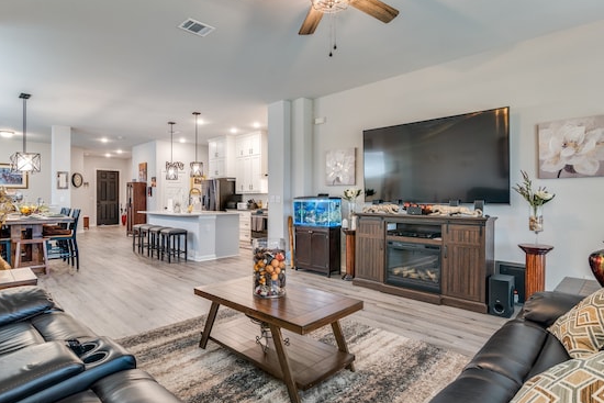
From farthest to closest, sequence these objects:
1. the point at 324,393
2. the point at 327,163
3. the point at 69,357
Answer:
the point at 327,163, the point at 324,393, the point at 69,357

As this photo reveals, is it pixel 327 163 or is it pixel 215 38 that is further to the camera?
pixel 327 163

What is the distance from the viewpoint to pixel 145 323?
3200 mm

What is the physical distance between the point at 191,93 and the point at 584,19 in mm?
5087

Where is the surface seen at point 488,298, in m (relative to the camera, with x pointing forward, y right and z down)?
(3.43, 1.92, 0.99)

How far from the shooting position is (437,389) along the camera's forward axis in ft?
6.78

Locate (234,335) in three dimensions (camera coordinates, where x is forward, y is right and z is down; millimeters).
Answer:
(2619, -525, 1044)

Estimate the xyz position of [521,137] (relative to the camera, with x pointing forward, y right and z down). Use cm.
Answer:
(366, 242, -70)

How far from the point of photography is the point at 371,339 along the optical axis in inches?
110

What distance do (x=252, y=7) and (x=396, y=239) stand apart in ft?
9.68

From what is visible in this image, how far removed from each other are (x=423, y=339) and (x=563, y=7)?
3.20m

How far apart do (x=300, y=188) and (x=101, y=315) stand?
134 inches

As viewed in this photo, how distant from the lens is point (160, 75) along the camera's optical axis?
4667 mm

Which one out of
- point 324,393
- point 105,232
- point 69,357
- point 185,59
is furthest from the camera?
point 105,232

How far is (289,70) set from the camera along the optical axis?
4.49m

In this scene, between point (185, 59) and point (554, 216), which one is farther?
point (185, 59)

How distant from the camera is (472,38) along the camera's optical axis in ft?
11.7

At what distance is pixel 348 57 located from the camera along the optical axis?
4.06m

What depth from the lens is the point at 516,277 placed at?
12.1 ft

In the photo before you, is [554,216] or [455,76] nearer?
[554,216]

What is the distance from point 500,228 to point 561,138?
1.12m

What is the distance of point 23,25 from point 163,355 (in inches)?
135

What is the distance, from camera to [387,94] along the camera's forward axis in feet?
15.8
